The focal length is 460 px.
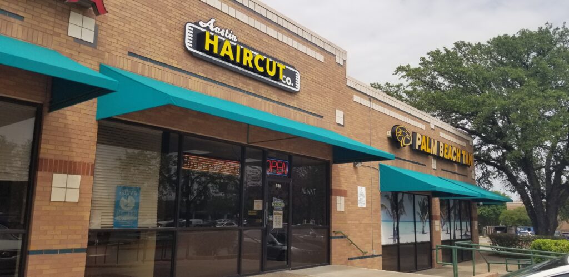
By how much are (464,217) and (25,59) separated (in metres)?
20.9

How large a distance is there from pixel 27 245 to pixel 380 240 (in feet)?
36.2

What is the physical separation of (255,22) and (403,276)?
22.3 feet

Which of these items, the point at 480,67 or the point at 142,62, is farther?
the point at 480,67

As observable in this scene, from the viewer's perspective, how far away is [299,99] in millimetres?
11969

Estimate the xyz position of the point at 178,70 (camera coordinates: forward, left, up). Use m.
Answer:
(8.98, 2.08, 1.33)

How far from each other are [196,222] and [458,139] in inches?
646

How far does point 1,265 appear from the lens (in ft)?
21.0

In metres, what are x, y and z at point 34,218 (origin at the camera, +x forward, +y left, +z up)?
(6.59, 3.59, -1.14)

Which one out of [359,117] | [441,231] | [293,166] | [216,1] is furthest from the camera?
[441,231]

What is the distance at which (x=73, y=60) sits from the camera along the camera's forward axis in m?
6.87

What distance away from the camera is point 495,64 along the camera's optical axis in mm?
27297

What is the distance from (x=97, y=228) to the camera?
7.52m

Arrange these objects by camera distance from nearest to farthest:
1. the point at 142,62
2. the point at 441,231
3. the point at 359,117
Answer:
the point at 142,62 → the point at 359,117 → the point at 441,231

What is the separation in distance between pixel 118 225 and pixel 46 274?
1434 millimetres

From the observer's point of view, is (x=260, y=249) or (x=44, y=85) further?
(x=260, y=249)

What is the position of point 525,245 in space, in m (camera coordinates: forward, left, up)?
(23.39, -12.28, -5.45)

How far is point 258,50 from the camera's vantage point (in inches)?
423

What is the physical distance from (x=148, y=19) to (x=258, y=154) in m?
3.96

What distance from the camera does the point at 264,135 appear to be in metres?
10.8

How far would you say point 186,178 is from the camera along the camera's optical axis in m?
9.04

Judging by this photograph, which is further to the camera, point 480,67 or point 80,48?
point 480,67

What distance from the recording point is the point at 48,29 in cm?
706
